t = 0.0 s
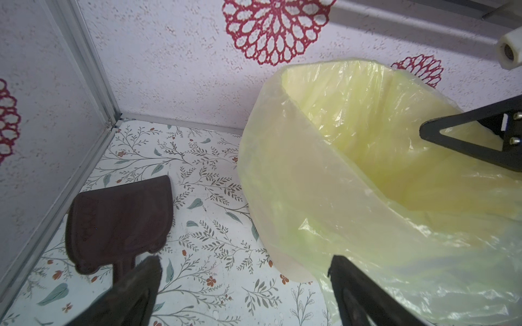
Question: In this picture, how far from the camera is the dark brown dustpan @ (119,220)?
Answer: Around 32.7 centimeters.

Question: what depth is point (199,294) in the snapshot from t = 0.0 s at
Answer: Around 8.2 centimeters.

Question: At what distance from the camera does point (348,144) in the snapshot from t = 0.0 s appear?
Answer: Around 30.9 centimeters.

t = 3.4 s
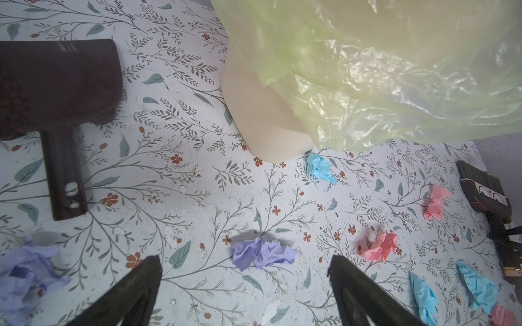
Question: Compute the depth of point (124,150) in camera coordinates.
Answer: Around 25.0 centimeters.

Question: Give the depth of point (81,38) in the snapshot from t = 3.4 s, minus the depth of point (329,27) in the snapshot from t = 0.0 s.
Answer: -8.4 centimeters.

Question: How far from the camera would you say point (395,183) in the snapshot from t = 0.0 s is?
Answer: Around 25.8 centimeters.

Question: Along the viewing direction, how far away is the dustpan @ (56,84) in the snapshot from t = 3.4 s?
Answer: Around 24.5 centimeters.

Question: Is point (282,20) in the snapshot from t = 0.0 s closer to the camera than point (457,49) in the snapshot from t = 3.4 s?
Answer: No.

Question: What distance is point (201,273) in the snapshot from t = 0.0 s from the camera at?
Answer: Around 8.0 centimeters.

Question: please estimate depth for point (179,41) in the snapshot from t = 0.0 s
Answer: Around 38.8 centimeters.

